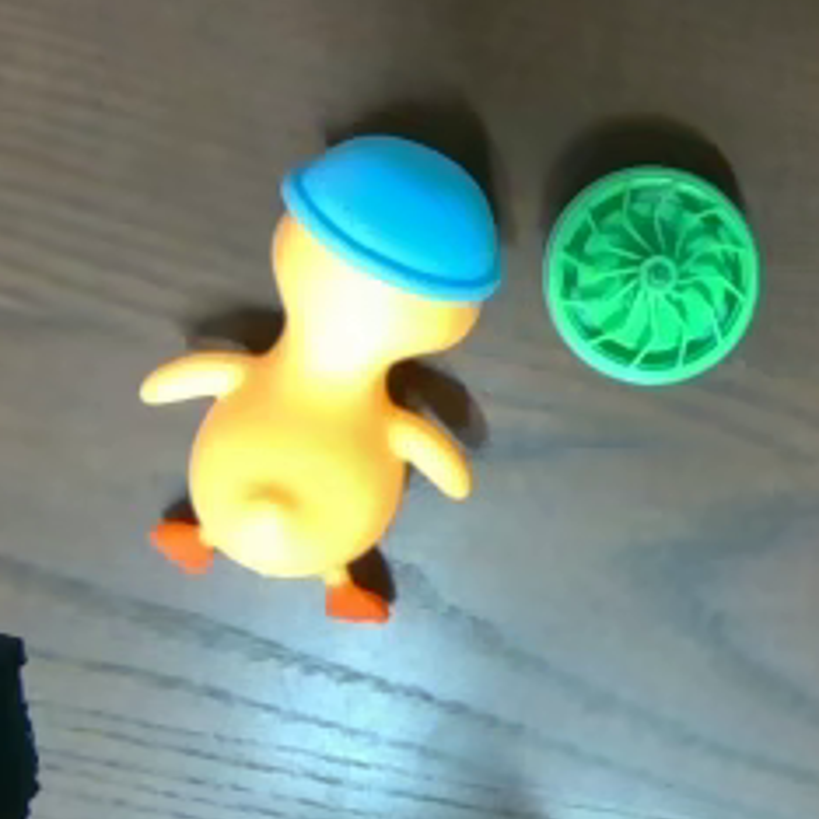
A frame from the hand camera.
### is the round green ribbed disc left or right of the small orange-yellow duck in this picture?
right

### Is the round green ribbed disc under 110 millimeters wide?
yes

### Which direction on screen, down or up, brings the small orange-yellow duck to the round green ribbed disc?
up

